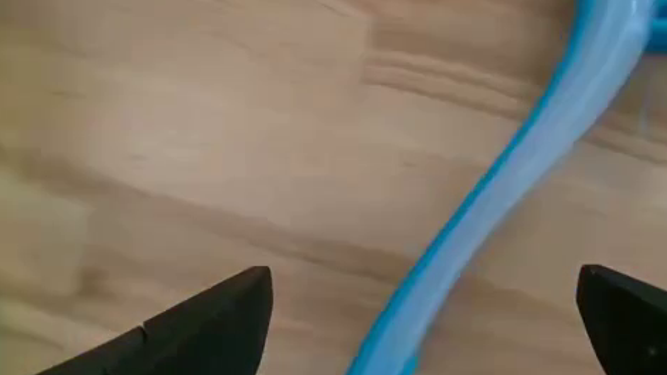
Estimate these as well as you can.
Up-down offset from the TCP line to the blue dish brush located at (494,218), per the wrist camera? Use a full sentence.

On the wrist cam picture, the blue dish brush located at (494,218) is away from where the fingers aim, vertically, by 0.5 centimetres up.

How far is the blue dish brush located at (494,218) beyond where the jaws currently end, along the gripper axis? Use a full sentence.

Projected onto the approach axis, the distance from the fingertips to the blue dish brush located at (494,218) comes to 2.6 centimetres.

